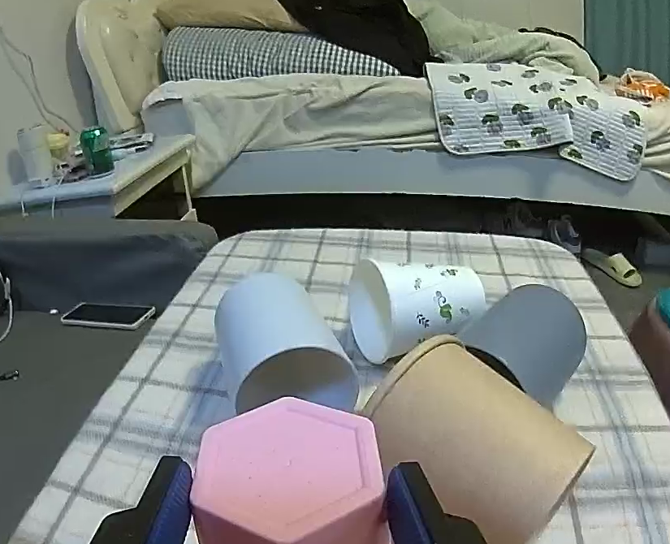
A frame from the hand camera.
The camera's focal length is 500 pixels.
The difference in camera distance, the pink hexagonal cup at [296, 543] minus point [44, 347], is -62.2 cm.
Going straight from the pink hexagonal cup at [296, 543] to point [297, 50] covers 161.6 cm.
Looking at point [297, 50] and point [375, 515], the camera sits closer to point [375, 515].
